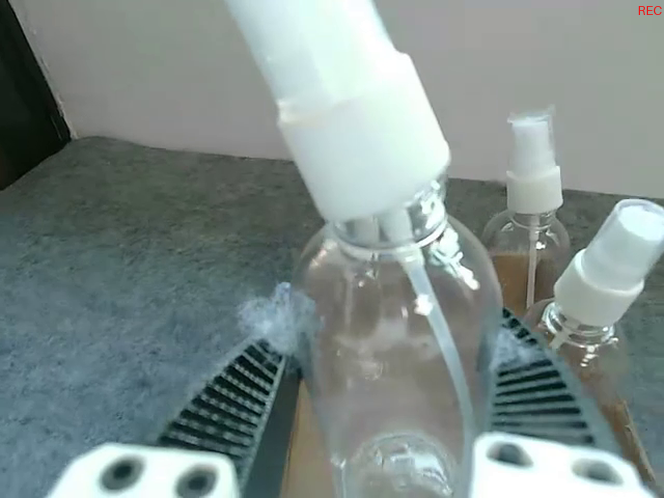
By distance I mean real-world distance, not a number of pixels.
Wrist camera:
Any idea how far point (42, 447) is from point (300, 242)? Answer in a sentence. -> The real-world distance between point (42, 447) and point (300, 242) is approximately 20.6 cm.
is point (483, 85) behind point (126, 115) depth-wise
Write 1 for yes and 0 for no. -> 0
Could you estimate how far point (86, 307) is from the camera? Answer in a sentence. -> The camera is separated from point (86, 307) by 33.0 cm.
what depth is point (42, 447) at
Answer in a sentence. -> Looking through the camera, point (42, 447) is about 25.4 cm away.
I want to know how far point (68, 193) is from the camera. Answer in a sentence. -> The range from the camera to point (68, 193) is 44.2 cm.
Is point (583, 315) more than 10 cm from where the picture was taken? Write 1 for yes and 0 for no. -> 1
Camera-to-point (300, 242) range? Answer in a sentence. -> Seen from the camera, point (300, 242) lies at a depth of 36.4 cm.
